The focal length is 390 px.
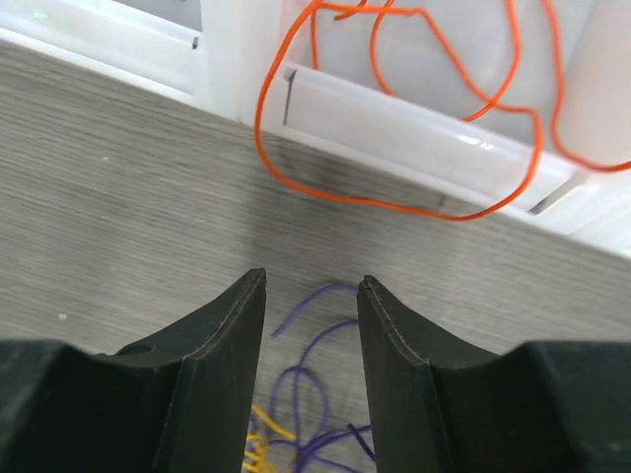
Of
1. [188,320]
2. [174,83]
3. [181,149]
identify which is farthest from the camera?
[181,149]

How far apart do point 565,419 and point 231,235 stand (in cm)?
15.1

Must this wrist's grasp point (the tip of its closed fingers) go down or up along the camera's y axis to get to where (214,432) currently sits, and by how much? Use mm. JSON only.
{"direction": "down", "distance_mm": 23}

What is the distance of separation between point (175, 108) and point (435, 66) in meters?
0.108

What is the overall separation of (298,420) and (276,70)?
154 millimetres

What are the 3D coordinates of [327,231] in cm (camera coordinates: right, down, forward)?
(0.5, -0.2, 16.8)

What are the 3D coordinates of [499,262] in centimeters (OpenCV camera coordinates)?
(7.9, 1.2, 16.7)

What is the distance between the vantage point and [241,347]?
106 mm

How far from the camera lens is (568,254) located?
165 millimetres

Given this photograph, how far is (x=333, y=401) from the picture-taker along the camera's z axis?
18.2cm

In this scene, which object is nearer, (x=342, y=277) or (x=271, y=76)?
(x=271, y=76)

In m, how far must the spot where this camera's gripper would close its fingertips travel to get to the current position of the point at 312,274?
0.022

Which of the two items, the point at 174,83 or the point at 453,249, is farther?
the point at 453,249

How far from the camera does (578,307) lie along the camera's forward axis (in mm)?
169

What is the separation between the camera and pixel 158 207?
0.556 feet

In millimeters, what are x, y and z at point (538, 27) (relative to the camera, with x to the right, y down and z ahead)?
(85, -80, 147)

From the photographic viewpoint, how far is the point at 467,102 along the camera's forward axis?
6.03 inches

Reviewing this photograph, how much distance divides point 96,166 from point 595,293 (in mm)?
226

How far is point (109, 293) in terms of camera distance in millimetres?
177

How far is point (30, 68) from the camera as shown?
0.162 metres

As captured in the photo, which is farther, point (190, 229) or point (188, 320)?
point (190, 229)

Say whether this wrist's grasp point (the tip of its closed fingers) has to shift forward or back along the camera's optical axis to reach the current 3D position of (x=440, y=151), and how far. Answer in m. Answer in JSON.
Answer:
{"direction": "back", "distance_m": 0.026}

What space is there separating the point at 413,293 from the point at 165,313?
0.114 m

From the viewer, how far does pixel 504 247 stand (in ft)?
0.544

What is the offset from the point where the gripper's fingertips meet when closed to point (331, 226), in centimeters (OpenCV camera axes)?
(0.9, -2.2, 1.8)

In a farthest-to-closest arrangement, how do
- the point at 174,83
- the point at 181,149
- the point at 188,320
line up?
the point at 181,149, the point at 174,83, the point at 188,320

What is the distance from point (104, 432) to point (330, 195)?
0.433 ft
